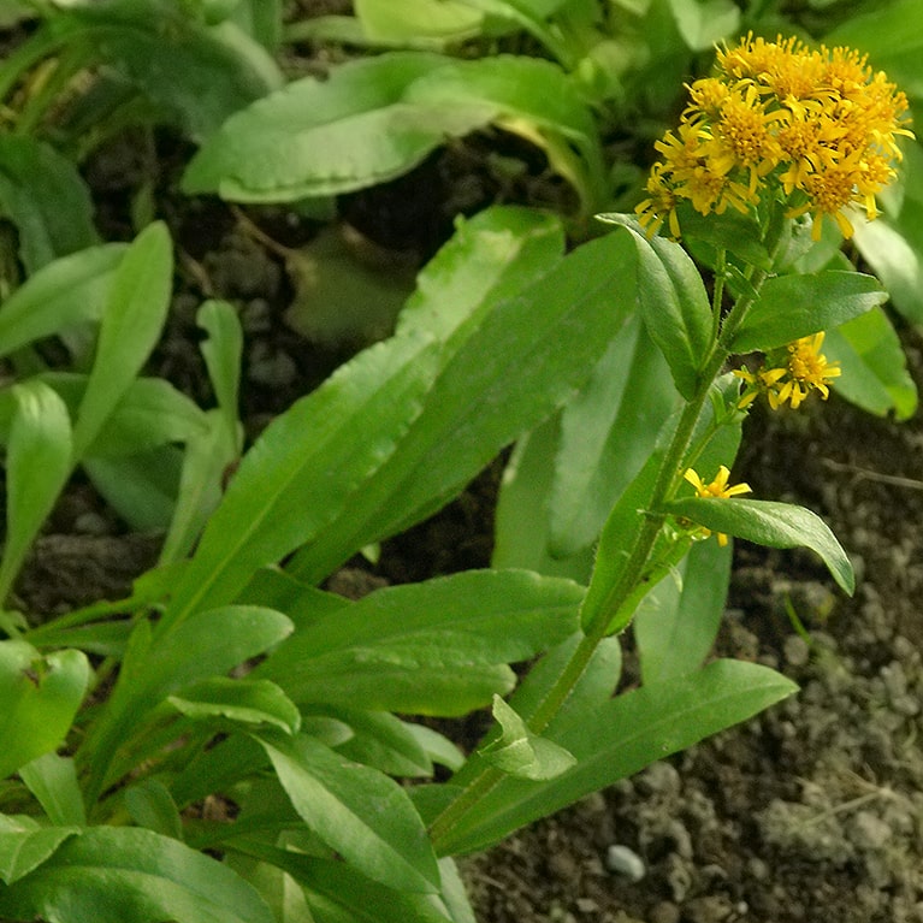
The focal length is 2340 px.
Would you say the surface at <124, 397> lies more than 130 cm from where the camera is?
No.
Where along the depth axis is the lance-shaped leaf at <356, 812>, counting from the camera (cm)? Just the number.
53.9
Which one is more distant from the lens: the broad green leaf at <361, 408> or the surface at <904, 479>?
surface at <904, 479>
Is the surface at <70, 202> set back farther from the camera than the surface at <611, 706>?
Yes.
